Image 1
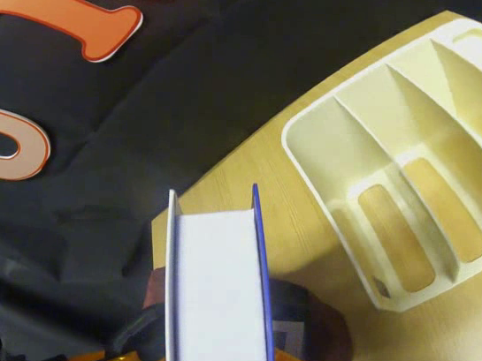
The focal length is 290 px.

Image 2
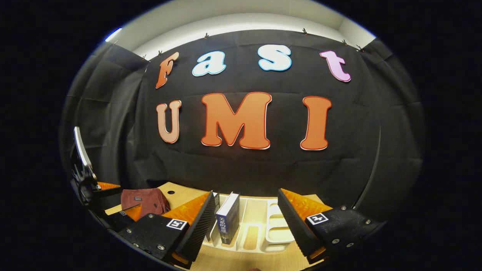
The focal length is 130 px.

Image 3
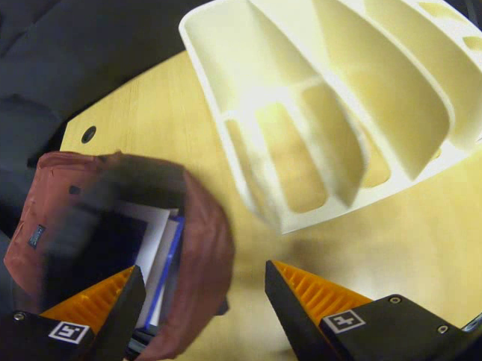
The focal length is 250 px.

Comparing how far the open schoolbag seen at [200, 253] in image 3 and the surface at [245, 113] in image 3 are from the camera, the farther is the surface at [245, 113] in image 3.
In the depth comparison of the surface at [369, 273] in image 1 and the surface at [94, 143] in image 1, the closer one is the surface at [369, 273] in image 1.
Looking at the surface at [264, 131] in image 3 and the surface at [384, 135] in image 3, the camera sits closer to the surface at [384, 135] in image 3.
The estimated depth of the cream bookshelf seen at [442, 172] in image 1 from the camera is 32.9cm.
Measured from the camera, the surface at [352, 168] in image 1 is 38.7cm away.
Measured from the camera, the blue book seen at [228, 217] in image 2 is 26.5cm away.
